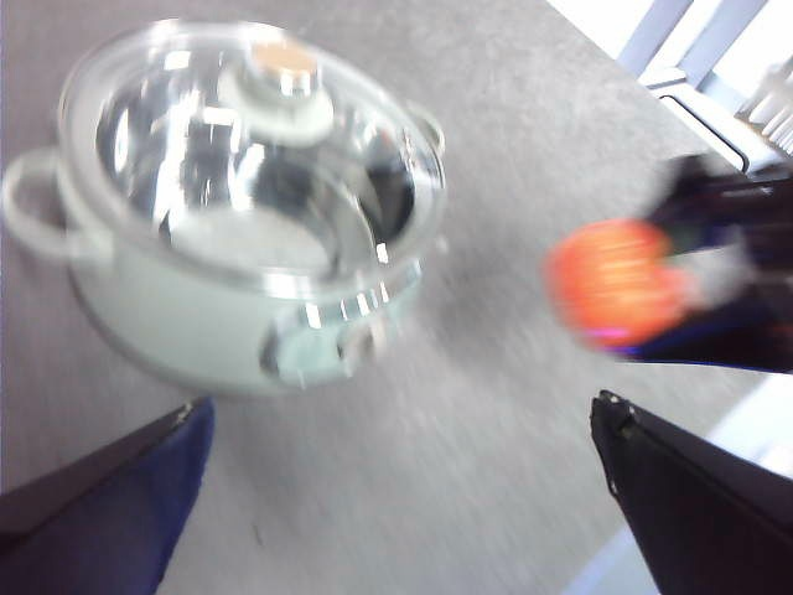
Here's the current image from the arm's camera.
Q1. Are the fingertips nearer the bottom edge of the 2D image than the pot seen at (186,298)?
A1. Yes

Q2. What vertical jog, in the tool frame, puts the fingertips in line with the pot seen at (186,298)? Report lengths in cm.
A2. Down: 3.8 cm

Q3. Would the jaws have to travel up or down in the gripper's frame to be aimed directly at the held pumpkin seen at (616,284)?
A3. Down

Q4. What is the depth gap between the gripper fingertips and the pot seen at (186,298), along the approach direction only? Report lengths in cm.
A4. Approximately 17.9 cm

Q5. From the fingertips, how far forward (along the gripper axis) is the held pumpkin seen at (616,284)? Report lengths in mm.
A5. Approximately 153 mm

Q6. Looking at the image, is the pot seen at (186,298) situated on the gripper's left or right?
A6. Left

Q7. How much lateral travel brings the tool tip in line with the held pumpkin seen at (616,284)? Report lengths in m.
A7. Right: 0.106 m

